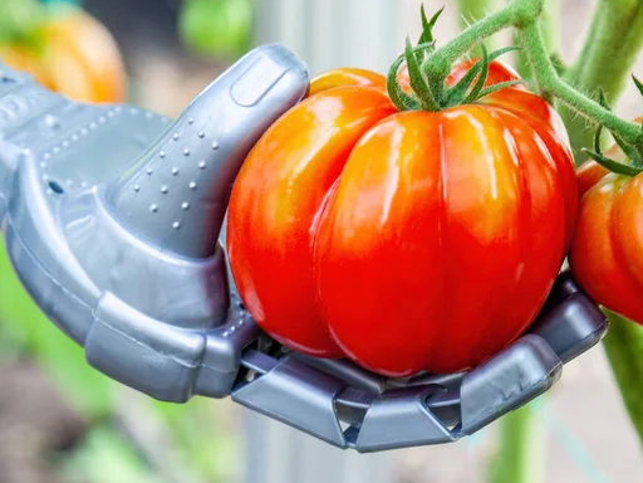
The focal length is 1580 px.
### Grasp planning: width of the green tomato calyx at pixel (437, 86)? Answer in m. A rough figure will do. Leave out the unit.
0.03

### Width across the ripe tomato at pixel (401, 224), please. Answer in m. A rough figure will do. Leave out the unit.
0.08

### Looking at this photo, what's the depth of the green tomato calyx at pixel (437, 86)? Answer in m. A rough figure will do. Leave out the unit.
0.38

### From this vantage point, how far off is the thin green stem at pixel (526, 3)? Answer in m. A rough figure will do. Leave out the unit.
0.37

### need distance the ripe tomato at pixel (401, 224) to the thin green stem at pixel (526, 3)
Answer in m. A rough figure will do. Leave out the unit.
0.06

